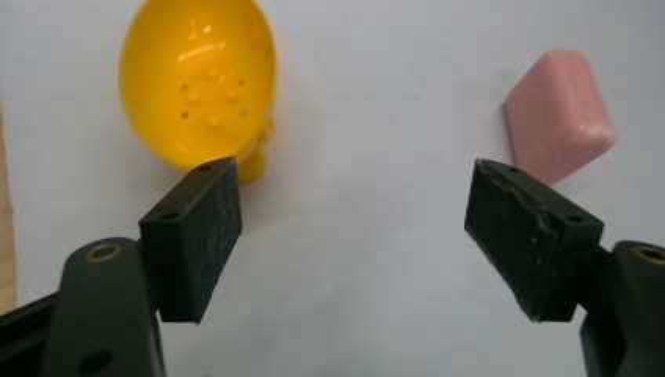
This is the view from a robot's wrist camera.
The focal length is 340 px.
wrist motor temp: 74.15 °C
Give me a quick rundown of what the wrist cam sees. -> Two dark gripper fingers are open over a white surface. A glossy yellow cup-like object with small bumps and holes inside is at the upper left, and a pink block is at the upper right. A strip of what looks like wood shows at the left edge.
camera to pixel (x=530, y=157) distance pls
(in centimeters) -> 21.6 cm
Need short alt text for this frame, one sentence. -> Open black gripper over a white surface with two colourful objects beyond its fingers.
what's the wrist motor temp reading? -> 74.15 °C
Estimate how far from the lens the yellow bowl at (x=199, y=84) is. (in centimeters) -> 18.5 cm
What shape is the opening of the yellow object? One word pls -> Oval
